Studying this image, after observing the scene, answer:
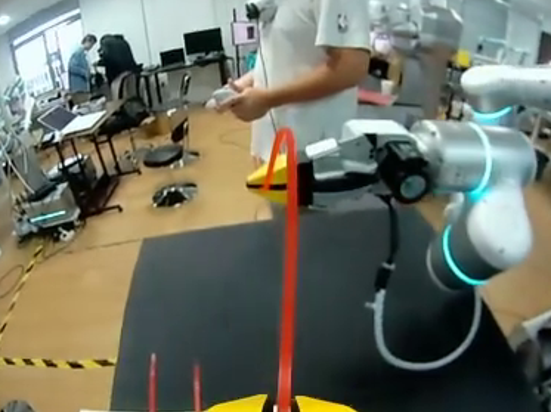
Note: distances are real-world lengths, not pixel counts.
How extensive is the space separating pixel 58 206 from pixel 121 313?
1209 mm

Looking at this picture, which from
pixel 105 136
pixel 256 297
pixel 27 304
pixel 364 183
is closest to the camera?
pixel 364 183

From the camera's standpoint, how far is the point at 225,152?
9.684ft

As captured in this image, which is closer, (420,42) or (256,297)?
(256,297)

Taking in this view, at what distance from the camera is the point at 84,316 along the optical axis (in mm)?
1432

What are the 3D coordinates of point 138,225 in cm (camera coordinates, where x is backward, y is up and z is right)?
(-209.0, -10.8, -98.0)

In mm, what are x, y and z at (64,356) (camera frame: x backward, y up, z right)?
(-1214, -718, -1118)

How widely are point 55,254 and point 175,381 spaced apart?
6.939 ft

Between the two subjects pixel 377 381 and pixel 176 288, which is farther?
pixel 176 288

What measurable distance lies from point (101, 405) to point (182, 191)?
5.360 ft

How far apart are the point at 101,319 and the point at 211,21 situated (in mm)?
4203

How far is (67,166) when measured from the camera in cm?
214.7

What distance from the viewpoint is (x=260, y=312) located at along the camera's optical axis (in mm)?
513

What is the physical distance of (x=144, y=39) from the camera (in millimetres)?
4043

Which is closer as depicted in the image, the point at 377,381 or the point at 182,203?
the point at 377,381

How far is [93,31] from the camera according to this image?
3.844 m

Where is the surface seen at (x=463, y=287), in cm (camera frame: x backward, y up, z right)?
(-39.0, -10.9, 27.6)

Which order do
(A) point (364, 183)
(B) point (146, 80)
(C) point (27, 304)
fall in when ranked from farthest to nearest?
(B) point (146, 80) → (C) point (27, 304) → (A) point (364, 183)

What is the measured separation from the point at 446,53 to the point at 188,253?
2228 millimetres

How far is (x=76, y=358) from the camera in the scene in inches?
47.74

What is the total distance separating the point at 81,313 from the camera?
1447 mm

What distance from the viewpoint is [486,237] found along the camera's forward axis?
0.307 metres

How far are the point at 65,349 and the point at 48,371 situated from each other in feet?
0.549
